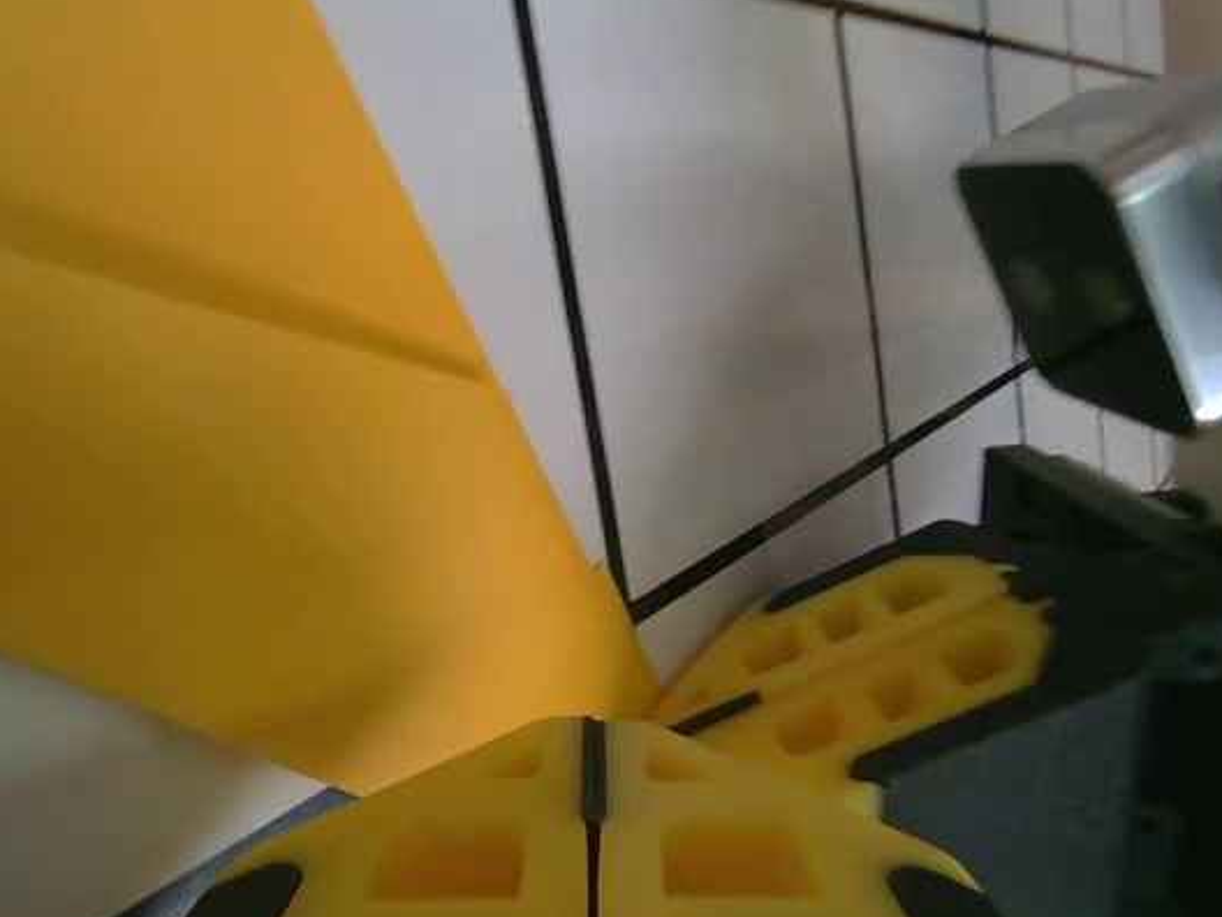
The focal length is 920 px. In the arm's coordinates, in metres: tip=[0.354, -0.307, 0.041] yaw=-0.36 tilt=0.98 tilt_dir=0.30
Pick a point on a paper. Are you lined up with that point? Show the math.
Paper: at (149, 334)
Spot straight below the gripper: (433, 726)
Error right in the picture ≈ -0.036 m
Error up in the picture ≈ 0.043 m
Picture right, in the arm's axes = (cos(yaw), sin(yaw)) = (cos(-0.36), sin(-0.36)) = (0.936, -0.352)
Picture up, in the arm's axes = (-sin(yaw), cos(yaw)) = (0.352, 0.936)
Move = error right × picture right + error up × picture up = -0.036 × (0.936, -0.352) + 0.043 × (0.352, 0.936) = (-0.019, 0.053) m
Target = tip + move = (0.354, -0.307) + (-0.019, 0.053) = (0.335, -0.254) m
Distance to move = √((-0.019)² + 0.053²) = 0.056 m
Lined up (within 0.02 m)? 0.056 ≥ 0.02, so no
